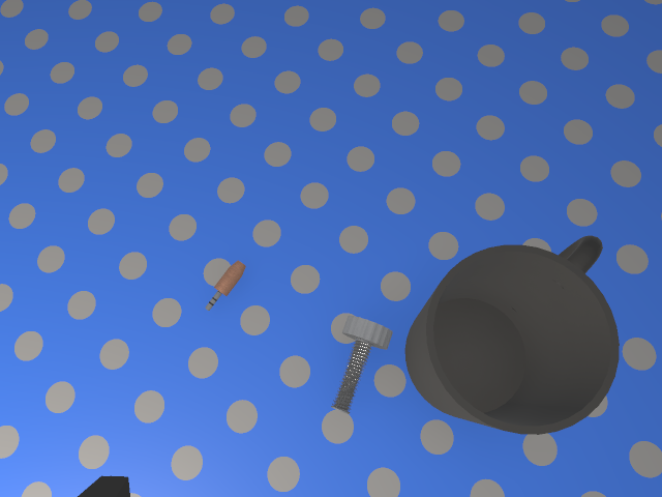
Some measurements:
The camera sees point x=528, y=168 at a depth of 336 mm.
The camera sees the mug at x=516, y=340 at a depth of 302 mm.
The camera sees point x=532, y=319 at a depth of 274 mm.
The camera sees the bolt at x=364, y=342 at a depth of 292 mm.
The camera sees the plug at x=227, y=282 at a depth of 318 mm.
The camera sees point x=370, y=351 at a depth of 309 mm.
